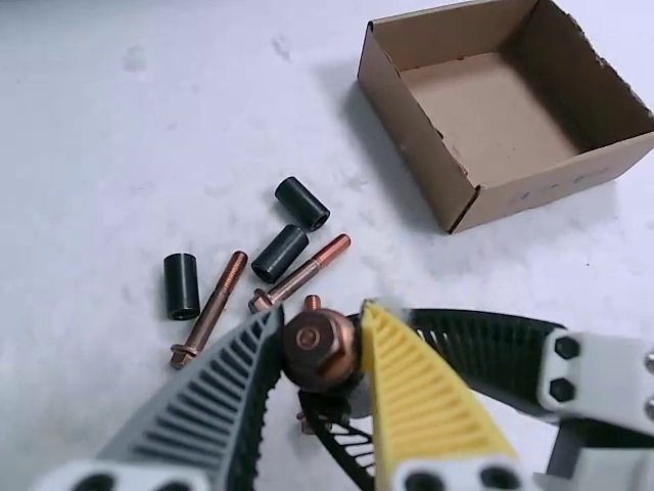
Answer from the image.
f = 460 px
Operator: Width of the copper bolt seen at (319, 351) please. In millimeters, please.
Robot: 19
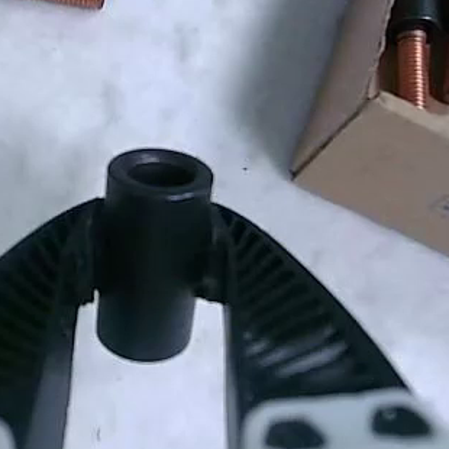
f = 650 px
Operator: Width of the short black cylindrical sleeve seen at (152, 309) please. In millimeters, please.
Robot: 19
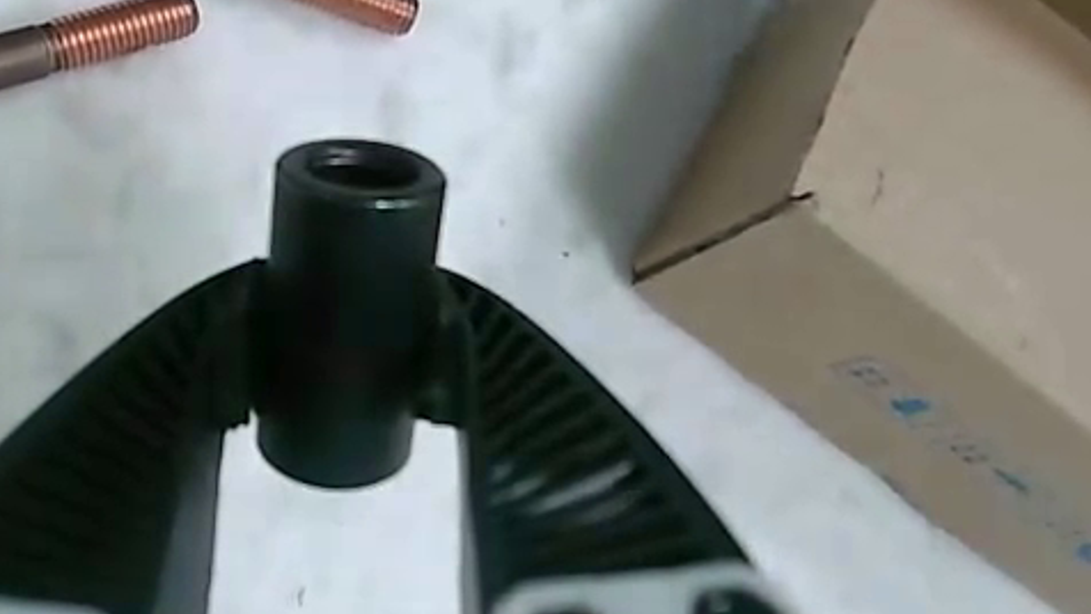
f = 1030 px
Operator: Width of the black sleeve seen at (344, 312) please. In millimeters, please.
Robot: 24
